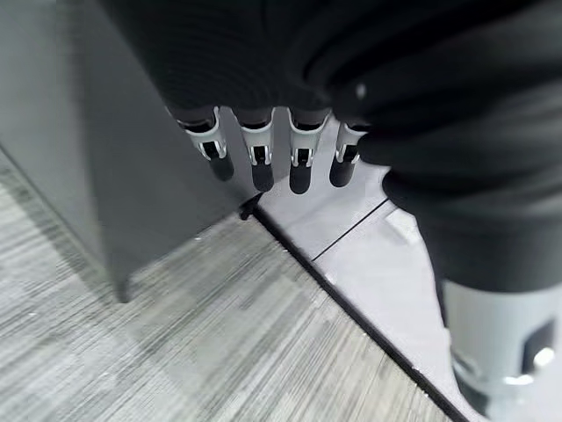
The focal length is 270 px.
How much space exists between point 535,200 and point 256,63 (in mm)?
63

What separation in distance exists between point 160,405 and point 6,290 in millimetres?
358

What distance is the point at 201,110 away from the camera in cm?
8.8

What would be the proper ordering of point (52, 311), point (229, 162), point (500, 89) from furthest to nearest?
point (52, 311) → point (229, 162) → point (500, 89)

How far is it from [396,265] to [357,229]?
0.404 ft

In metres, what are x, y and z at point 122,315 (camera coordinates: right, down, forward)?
(-0.344, 0.184, 0.575)

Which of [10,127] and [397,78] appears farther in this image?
[10,127]

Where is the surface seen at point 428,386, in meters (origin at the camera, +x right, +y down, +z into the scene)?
(0.397, 0.448, 0.775)

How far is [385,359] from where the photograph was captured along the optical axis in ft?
2.736

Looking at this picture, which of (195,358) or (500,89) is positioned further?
(195,358)

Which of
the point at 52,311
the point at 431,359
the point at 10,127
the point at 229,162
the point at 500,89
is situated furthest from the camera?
the point at 431,359

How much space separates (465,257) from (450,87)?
4.0 cm

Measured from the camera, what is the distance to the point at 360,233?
26.35 inches

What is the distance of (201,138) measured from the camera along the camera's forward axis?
12.2 cm

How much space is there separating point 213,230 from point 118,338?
1.116ft

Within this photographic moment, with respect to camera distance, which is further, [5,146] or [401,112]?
[5,146]

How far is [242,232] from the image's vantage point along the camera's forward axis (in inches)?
32.58

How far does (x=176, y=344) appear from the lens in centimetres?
59.3

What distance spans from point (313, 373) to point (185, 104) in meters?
0.757

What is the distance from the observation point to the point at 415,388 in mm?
828

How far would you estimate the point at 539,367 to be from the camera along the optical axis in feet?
0.254

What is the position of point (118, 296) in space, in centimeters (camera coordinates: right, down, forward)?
(-35.3, 14.5, 57.6)

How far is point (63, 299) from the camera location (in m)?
0.541
